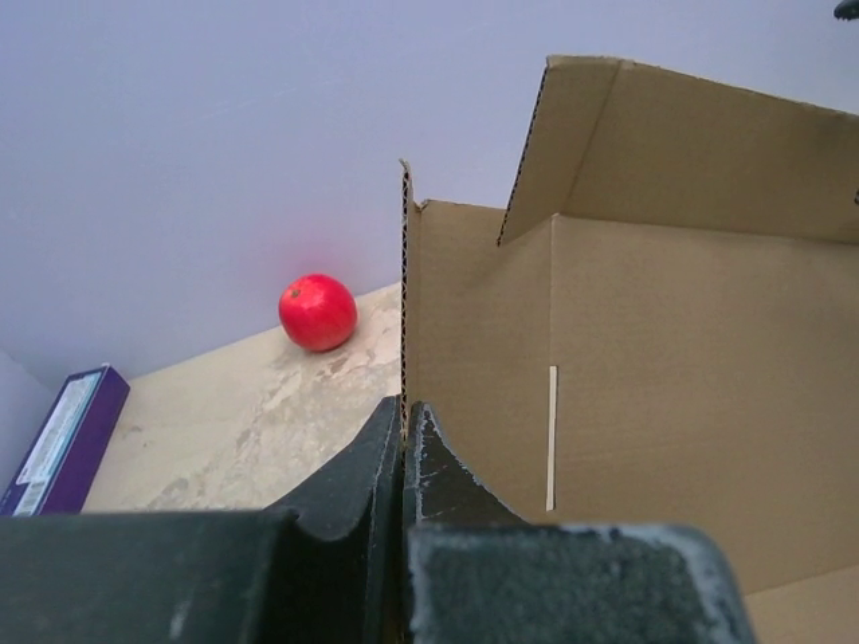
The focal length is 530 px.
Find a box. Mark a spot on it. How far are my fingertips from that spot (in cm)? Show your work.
Where the fingertips would meet: pixel (409, 412), depth: about 14.8 cm
Box: pixel (51, 482), depth: about 45.4 cm
Ahead = object depth - fingertip depth = 45.4 - 14.8 = 30.6 cm
Right of the fingertips: about -33.1 cm
Down from the fingertips: about 11.3 cm
Distance = sqrt(ahead^2 + right^2 + down^2) = sqrt(30.6^2 + (-33.1)^2 + 11.3^2) = 46.5 cm
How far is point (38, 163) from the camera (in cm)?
43.0
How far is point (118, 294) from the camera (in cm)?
52.4
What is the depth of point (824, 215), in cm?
25.8
